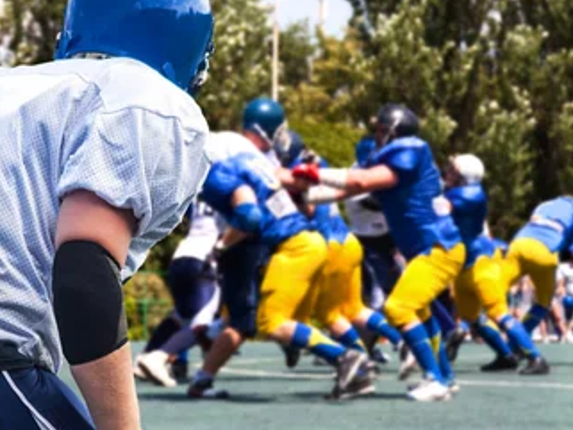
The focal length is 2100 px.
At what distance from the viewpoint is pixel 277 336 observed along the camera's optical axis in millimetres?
12100

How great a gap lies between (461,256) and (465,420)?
2.55 m

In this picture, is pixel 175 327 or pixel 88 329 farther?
pixel 175 327

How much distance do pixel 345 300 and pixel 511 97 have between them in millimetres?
26233

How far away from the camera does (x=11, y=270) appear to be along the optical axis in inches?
118

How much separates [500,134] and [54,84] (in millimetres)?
36939

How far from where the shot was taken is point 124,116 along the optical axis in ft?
9.59

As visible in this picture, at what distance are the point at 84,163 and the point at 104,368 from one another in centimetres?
29

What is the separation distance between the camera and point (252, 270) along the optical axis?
1237 centimetres

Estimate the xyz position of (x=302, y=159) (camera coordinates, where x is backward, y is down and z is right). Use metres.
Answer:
(-14.75, -0.39, 0.11)

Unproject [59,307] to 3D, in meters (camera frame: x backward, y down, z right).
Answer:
(-2.87, 0.13, -0.31)

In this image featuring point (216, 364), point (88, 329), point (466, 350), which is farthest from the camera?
point (466, 350)

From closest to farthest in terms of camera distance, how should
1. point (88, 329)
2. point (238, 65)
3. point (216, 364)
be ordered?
point (88, 329) → point (216, 364) → point (238, 65)

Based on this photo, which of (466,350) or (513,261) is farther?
(466,350)

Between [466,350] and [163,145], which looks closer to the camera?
[163,145]

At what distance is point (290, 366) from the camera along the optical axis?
17838mm

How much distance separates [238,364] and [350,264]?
393 centimetres

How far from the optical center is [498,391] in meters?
13.4

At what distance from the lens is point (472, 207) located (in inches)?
618

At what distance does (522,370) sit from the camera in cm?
1585

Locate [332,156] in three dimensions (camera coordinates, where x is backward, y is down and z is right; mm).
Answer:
(-37742, -1060, 836)

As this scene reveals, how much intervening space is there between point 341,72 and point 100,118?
4016 cm

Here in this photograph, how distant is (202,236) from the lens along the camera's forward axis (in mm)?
14200
